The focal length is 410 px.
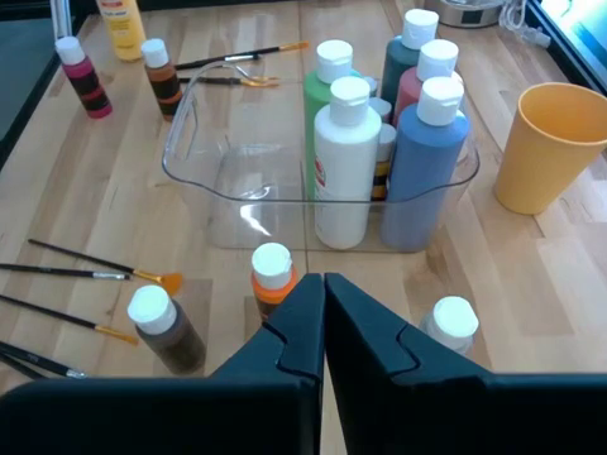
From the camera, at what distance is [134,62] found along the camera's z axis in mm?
607

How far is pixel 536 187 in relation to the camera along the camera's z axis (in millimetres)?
381

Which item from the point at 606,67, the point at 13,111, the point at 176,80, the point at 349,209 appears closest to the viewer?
the point at 349,209

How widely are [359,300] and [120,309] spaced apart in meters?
0.34

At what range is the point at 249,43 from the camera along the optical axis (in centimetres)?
62.5

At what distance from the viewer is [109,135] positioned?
20.07 inches

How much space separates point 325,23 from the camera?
65.0 centimetres

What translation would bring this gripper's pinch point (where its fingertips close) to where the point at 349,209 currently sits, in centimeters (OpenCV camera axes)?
(2.9, -3.3, 21.8)

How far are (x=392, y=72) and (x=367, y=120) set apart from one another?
3.60 inches

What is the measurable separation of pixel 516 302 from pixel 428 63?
218 mm

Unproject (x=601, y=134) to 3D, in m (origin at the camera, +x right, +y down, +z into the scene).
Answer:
(0.257, -0.080, 0.356)

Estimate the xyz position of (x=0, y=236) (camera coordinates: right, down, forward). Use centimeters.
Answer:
(-32.1, 1.0, 41.9)

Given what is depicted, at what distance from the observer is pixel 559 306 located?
35.8cm

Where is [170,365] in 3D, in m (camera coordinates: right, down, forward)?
(-0.101, 0.105, 0.306)

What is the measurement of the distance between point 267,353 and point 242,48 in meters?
0.63

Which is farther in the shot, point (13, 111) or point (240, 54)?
point (13, 111)

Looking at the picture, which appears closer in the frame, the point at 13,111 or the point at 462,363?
the point at 462,363

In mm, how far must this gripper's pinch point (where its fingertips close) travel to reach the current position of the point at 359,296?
22

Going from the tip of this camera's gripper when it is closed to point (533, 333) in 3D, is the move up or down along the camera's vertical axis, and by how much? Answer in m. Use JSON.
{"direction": "down", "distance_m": 0.070}

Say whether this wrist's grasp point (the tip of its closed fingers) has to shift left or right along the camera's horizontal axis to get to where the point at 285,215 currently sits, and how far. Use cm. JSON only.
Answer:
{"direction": "left", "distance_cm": 2.4}

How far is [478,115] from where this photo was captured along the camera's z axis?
50.7 cm

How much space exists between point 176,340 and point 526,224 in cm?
34.6

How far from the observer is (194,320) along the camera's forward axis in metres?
0.36

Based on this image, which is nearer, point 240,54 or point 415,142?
point 415,142

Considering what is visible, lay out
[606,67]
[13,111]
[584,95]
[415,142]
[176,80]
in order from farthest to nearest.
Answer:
[13,111] → [606,67] → [176,80] → [584,95] → [415,142]

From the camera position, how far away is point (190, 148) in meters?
0.45

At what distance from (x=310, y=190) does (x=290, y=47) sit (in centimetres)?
31.0
